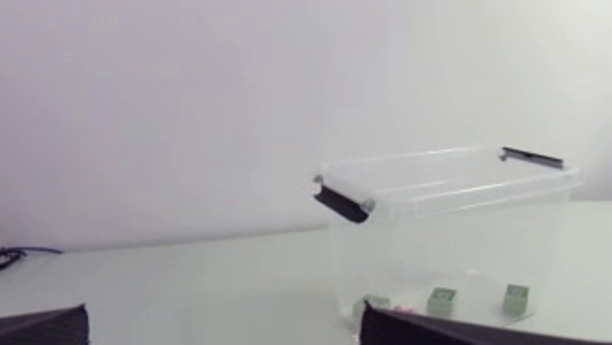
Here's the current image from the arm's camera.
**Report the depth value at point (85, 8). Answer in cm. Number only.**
65.4

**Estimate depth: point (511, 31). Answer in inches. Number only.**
32.8

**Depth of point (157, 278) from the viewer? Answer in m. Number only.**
0.621

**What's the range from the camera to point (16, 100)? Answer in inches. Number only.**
25.9

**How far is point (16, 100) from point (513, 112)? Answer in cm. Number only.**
100.3

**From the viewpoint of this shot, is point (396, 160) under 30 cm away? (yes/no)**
No.

